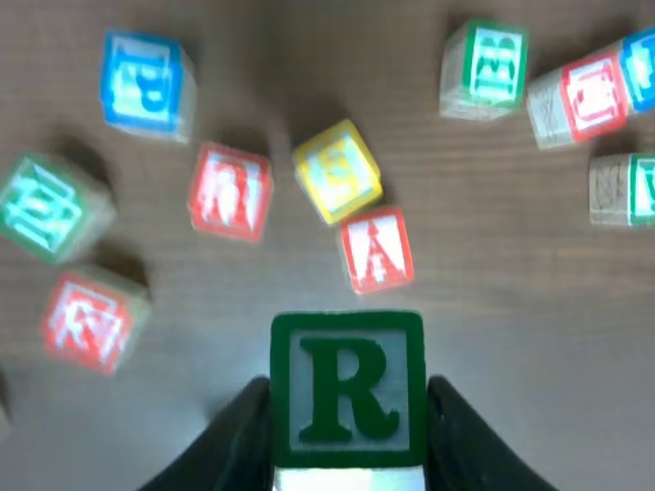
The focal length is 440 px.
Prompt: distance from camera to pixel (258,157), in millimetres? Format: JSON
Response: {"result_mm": 222}

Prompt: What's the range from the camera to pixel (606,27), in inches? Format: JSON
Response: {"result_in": 9}

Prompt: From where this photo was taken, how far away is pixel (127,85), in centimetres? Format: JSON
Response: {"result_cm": 18}

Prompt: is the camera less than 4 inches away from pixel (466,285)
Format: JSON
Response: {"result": false}

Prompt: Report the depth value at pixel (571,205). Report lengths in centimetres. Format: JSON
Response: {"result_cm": 24}

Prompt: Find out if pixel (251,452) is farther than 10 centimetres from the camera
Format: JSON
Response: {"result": false}

